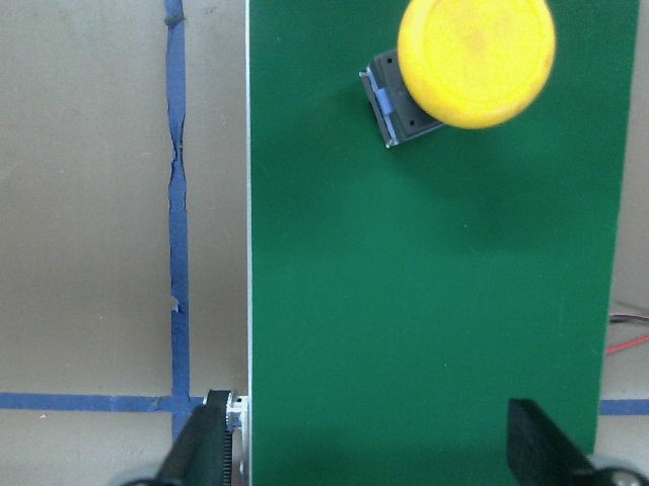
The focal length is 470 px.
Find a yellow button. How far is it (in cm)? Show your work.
Position in the image: (477, 58)
Edges: (400, 64), (552, 64)
Span in pixels = 552 - 400 = 152 px
Actual span: about 4.0 cm
Depth = focal length * actual span / span in pixels = 470 * 4.0 / 152 = 12.4 cm
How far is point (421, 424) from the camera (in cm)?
20.2
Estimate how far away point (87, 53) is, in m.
0.248
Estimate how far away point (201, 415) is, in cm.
13.7
